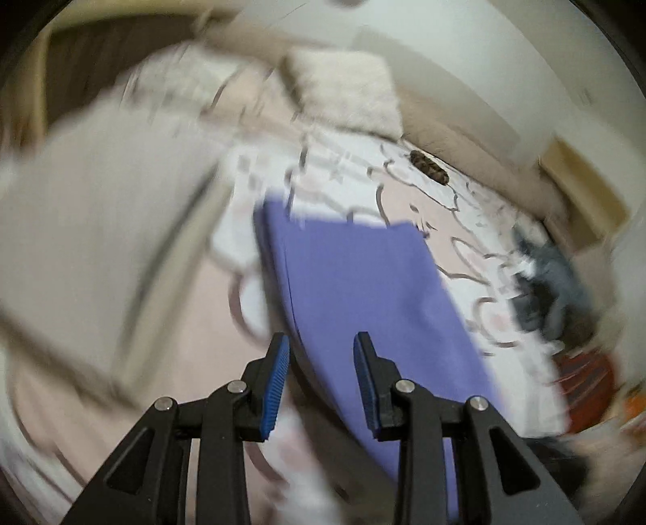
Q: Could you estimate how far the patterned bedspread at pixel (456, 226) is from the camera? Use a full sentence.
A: The patterned bedspread at pixel (456, 226) lies at roughly 543 mm from the camera.
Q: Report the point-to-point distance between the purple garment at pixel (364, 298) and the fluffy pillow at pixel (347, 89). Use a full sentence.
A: The actual distance between the purple garment at pixel (364, 298) and the fluffy pillow at pixel (347, 89) is close to 675 mm.
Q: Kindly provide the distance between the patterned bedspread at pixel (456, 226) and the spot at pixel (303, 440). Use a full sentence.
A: Measured in 3D, the distance from the patterned bedspread at pixel (456, 226) to the spot at pixel (303, 440) is 571 mm.
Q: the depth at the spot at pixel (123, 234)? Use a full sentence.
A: From where the picture was taken, the spot at pixel (123, 234) is about 150 mm away.
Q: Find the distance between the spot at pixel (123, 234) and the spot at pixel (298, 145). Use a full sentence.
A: A straight line from the spot at pixel (123, 234) to the spot at pixel (298, 145) would be 422 mm long.
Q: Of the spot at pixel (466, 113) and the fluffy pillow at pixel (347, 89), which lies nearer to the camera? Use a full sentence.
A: For the spot at pixel (466, 113) versus the fluffy pillow at pixel (347, 89), closer to the camera is the fluffy pillow at pixel (347, 89).
